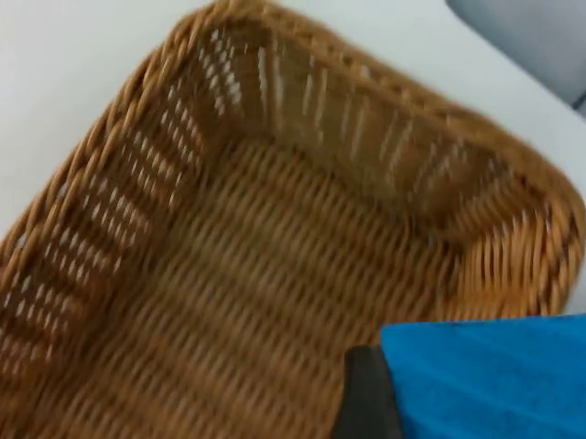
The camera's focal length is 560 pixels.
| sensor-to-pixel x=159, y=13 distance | 32.1 centimeters |
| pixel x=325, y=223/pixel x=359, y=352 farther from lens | pixel x=325, y=223 |
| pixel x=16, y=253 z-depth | 21.7 centimeters |
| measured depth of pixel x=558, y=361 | 10.5 centimeters |
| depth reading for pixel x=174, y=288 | 26.7 centimeters |
